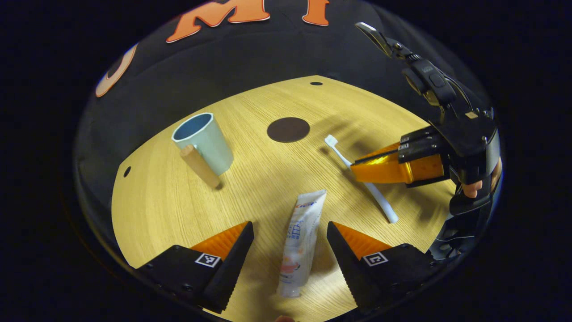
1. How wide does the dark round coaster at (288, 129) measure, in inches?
about 3 inches
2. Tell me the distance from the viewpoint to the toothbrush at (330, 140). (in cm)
about 20 centimeters
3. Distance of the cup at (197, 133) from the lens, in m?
about 0.16 meters
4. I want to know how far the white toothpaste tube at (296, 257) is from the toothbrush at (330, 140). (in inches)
about 7 inches
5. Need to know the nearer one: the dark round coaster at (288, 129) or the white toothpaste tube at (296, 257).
the white toothpaste tube
